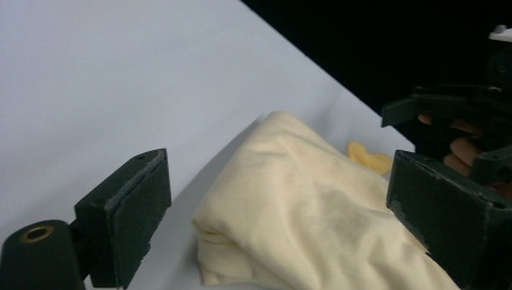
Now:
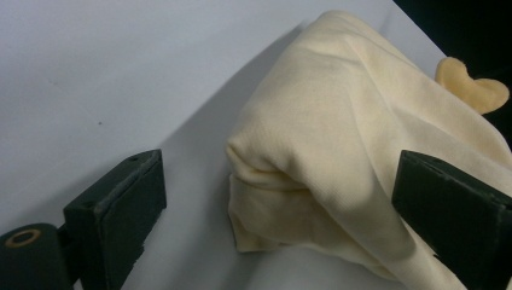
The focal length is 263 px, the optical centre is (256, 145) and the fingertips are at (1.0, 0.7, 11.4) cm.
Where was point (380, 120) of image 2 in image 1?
[297, 193]
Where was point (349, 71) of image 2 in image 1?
[276, 164]
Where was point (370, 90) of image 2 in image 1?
[290, 174]
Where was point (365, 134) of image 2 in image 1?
[282, 205]
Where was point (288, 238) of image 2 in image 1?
[236, 274]
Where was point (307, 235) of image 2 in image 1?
[248, 272]
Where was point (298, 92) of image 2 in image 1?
[235, 184]
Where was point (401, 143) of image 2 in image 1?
[311, 207]
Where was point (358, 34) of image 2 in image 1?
[289, 133]
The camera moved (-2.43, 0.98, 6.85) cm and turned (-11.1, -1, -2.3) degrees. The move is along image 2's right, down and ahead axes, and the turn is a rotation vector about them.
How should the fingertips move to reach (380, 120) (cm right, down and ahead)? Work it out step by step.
Match in image 1: (297, 193)
Lens distortion: small
Without the rotation = (297, 193) rotated by (11.1, 1, 2.3) degrees = (300, 143)
Shift in x = 300 - 380 = -80 px
Pixels from centre = 300 - 256 = 44 px
Depth = (focal length * move right - pixels from centre * move ahead) / shift = (263 * (-2.43) - 44 * 6.85) / (-80) = (-639.09 - 301.4) / (-80) = -940.49 / (-80) = 11.8 cm
Right of the camera = (x - centre x) * depth / focal length = (380 - 256) * 11.8 / 263 = 5.6 cm
Down from the camera = (y - centre y) * depth / focal length = (120 - 145) * 11.8 / 263 = -1.1 cm
Offset = (right, down, depth) - fingertips = (5.6, -1.1, 11.8) - (1.0, 0.7, 11.4) = (4.6, -1.8, 0.4) cm
Between the fingers? maybe
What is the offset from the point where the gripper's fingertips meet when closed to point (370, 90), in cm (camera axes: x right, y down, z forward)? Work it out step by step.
Match in image 1: (290, 174)
Lens distortion: small
Without the rotation = (290, 174) rotated by (11.1, 1, 2.3) degrees = (294, 124)
Shift in x = 294 - 370 = -76 px
Pixels from centre = 294 - 256 = 38 px
Depth = (focal length * move right - pixels from centre * move ahead) / shift = (263 * (-2.43) - 38 * 6.85) / (-76) = (-639.09 - 260.3) / (-76) = -899.39 / (-76) = 11.8 cm
Right of the camera = (x - centre x) * depth / focal length = (370 - 256) * 11.8 / 263 = 5.1 cm
Down from the camera = (y - centre y) * depth / focal length = (90 - 145) * 11.8 / 263 = -2.5 cm
Offset = (right, down, depth) - fingertips = (5.1, -2.5, 11.8) - (1.0, 0.7, 11.4) = (4.1, -3.2, 0.4) cm
Between the fingers? no
